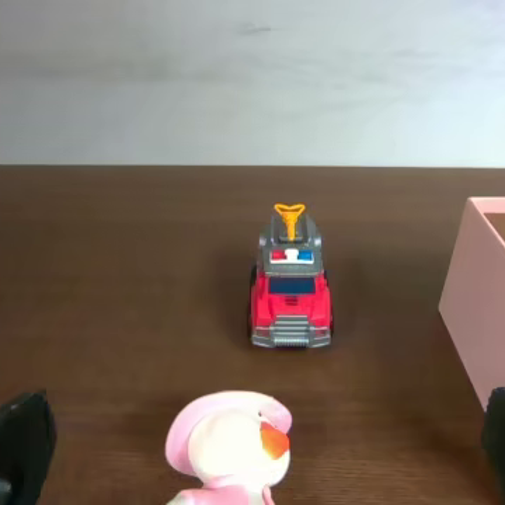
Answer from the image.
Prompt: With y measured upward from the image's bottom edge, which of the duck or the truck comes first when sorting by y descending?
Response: the truck

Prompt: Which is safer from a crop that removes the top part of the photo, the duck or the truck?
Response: the duck

